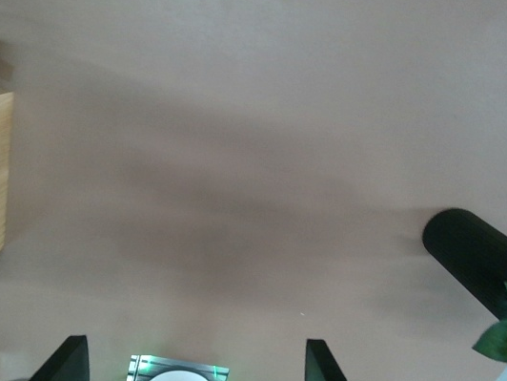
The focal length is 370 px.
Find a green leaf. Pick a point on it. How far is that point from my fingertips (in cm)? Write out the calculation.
Where the fingertips would meet: pixel (200, 345), depth: about 16.4 cm
Green leaf: pixel (500, 343), depth: about 41.2 cm
Ahead = object depth - fingertip depth = 41.2 - 16.4 = 24.8 cm
Right of the fingertips: about 32.3 cm
Down from the fingertips: about 9.0 cm
Total distance = sqrt(ahead^2 + right^2 + down^2) = sqrt(24.8^2 + 32.3^2 + 9.0^2) = 41.7 cm
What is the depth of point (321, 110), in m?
0.538
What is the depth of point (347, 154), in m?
0.566
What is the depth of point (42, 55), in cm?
49.2
